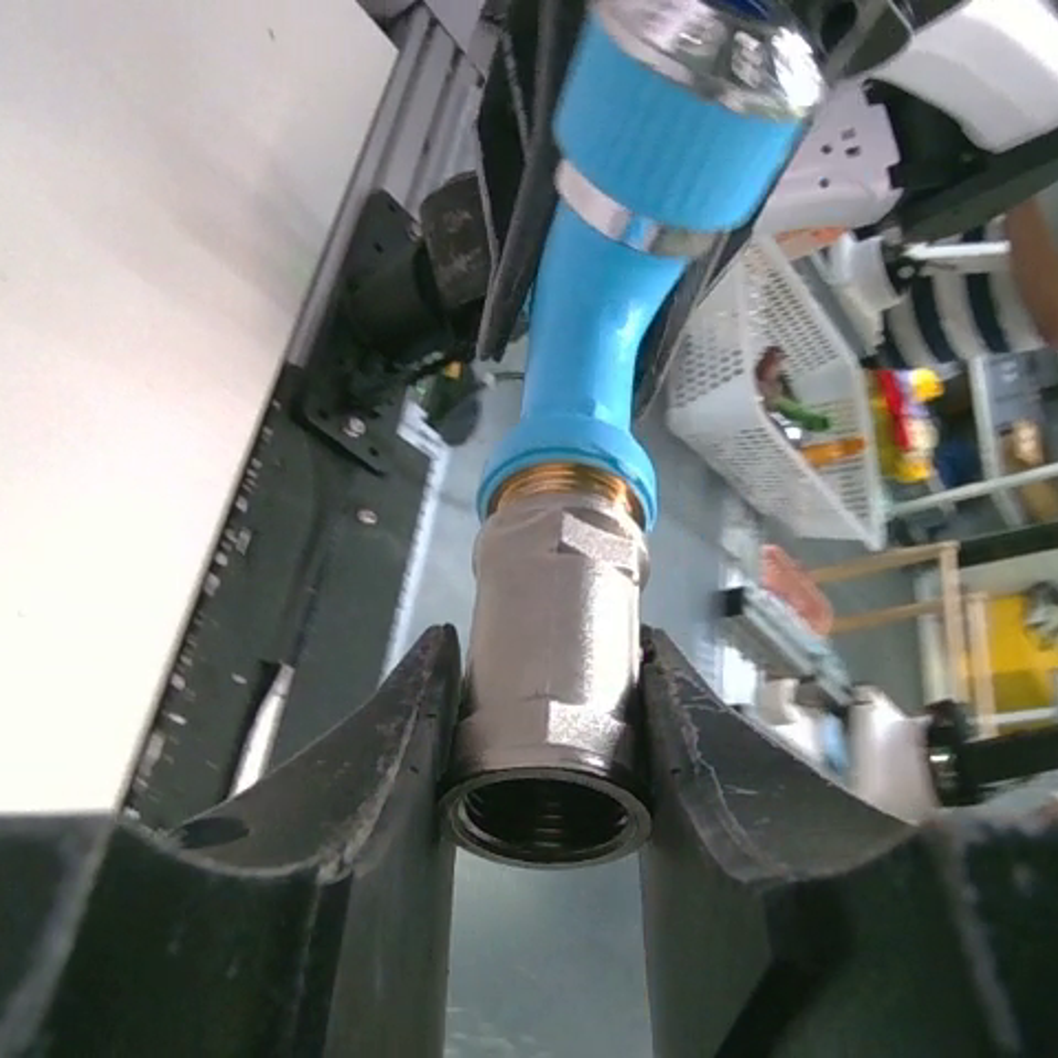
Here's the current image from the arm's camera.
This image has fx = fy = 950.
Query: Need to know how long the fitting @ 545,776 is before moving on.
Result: 5.4 centimetres
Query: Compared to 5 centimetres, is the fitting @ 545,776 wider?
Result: no
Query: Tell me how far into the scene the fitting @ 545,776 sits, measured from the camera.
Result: 10.9 centimetres
